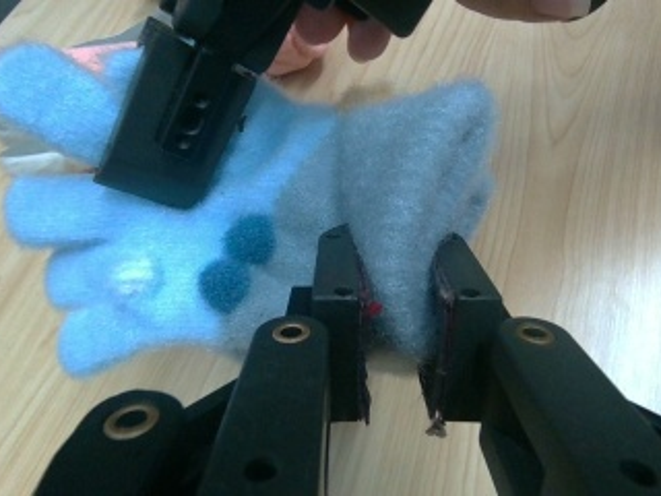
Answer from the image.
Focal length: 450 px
How far away does the spot at (x=602, y=350) sit from the point where this was shot (centimetres)? Leave out the unit.
=> 17.0
State how much farther from the camera the spot at (x=529, y=38) is than the spot at (x=277, y=457). Give it in centimetres. Leave out the unit.
=> 20.5
What's the camera depth reading for the spot at (x=215, y=137) (centimetres)? Leave out the unit.
=> 9.3
